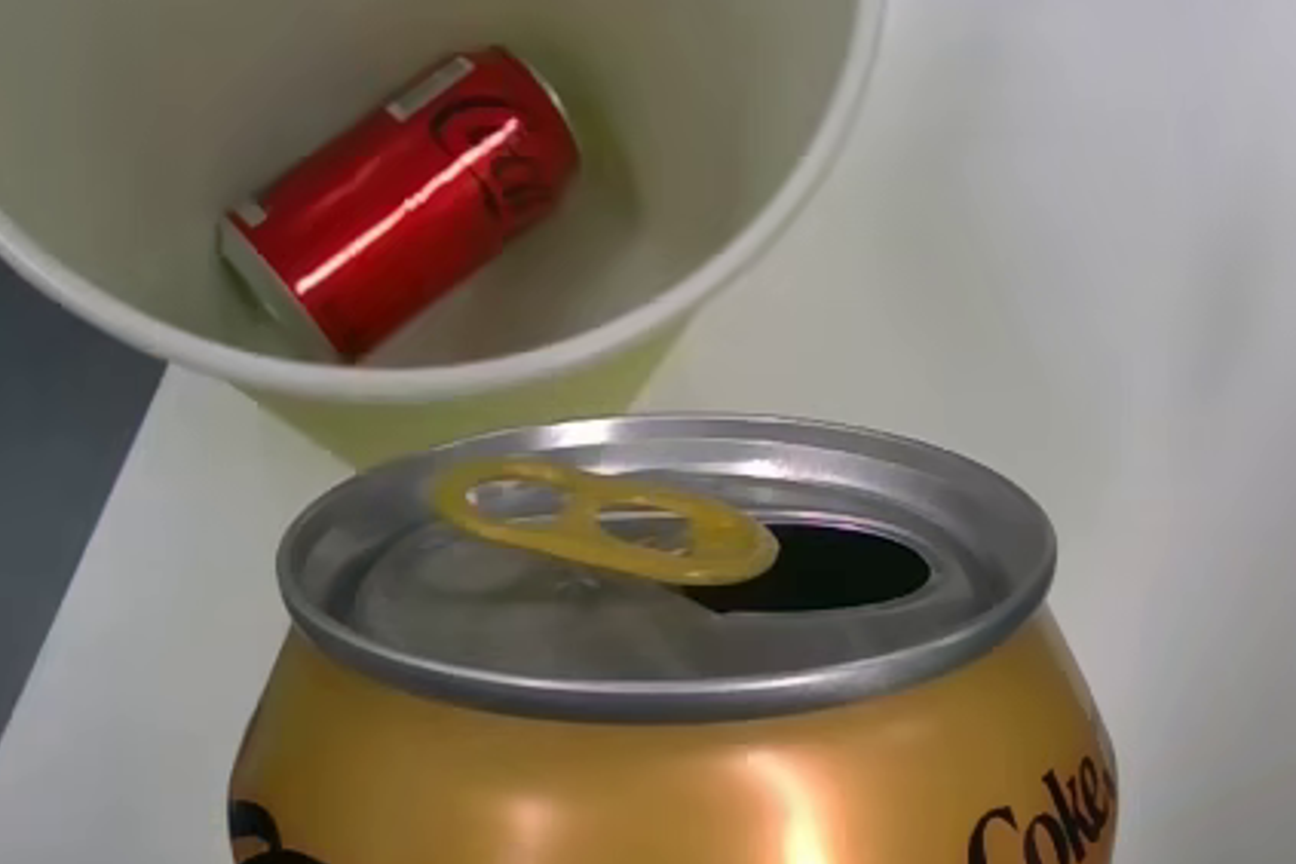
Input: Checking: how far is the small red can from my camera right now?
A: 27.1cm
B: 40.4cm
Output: B: 40.4cm
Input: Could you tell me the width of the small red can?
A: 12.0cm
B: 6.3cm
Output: B: 6.3cm
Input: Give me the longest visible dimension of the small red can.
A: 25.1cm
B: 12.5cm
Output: B: 12.5cm
